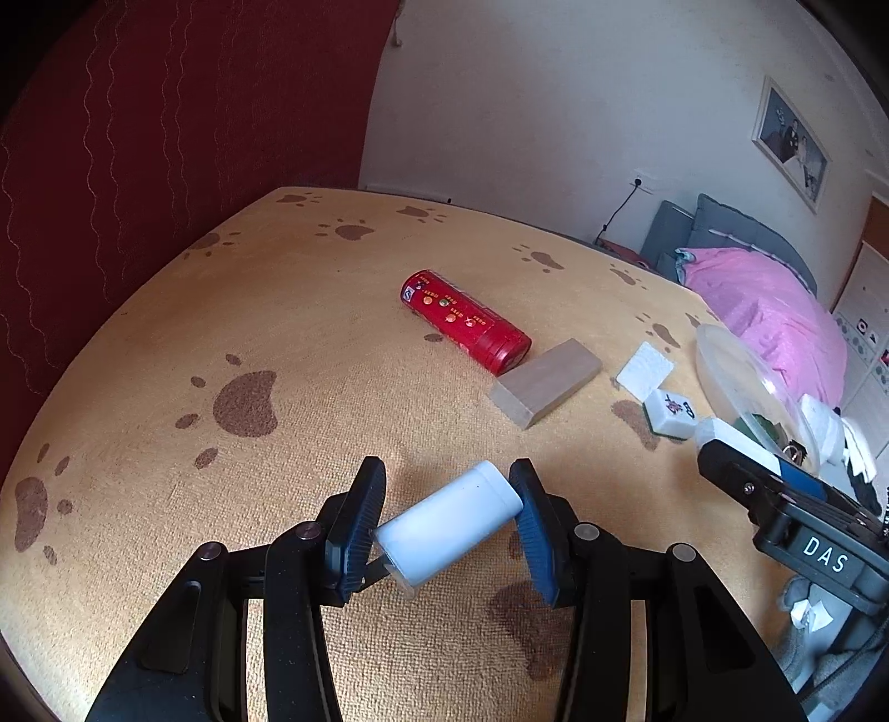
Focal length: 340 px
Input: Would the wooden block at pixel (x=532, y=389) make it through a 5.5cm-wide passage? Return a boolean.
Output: true
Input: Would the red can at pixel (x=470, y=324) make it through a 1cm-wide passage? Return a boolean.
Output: false
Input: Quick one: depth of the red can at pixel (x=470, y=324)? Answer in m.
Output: 0.198m.
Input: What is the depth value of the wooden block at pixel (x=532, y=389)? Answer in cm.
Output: Its depth is about 18.4cm.
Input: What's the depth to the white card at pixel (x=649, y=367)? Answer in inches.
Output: I'd say 8.3in.
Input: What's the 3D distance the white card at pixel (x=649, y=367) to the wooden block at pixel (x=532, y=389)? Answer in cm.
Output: Somewhere around 10.0cm.
